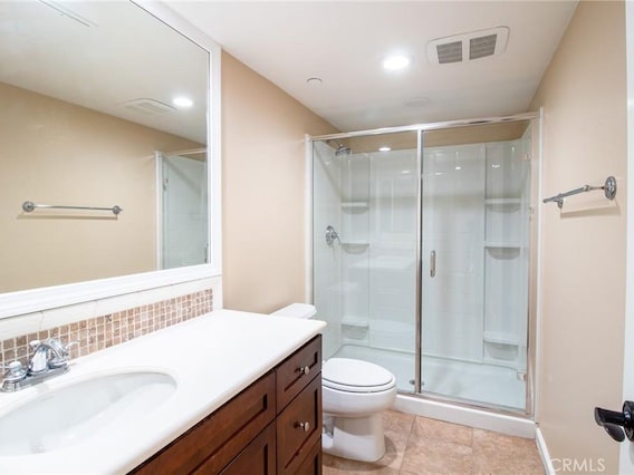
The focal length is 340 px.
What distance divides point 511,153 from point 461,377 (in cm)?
194

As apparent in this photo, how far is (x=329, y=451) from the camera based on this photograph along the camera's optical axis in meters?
1.96

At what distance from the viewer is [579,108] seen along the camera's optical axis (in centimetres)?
136

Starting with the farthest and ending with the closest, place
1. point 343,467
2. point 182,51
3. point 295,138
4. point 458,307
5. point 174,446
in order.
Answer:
point 458,307
point 295,138
point 343,467
point 182,51
point 174,446

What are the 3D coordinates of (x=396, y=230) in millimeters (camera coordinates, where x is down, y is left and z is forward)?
(-70, -758, 3218)

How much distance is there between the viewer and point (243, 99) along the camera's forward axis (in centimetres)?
193

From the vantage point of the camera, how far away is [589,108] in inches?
49.0

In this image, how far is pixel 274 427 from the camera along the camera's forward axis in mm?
1140

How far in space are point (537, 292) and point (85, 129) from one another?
254cm

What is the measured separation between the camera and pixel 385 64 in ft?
6.47

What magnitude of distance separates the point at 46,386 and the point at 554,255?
216cm

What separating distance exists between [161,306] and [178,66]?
1.11 m

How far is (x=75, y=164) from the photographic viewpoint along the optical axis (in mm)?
1208

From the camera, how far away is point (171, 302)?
147cm

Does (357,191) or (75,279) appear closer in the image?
(75,279)

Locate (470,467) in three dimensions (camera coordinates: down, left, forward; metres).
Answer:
(1.26, -0.83, 1.85)

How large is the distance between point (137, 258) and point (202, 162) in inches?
22.8

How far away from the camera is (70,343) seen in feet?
3.54

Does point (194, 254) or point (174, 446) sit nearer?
point (174, 446)

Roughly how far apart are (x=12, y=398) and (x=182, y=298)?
698mm

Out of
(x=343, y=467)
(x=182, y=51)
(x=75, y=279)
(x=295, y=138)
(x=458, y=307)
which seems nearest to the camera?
(x=75, y=279)

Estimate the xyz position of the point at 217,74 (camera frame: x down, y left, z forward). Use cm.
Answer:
(-84, 51, 172)

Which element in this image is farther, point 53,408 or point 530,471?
point 530,471
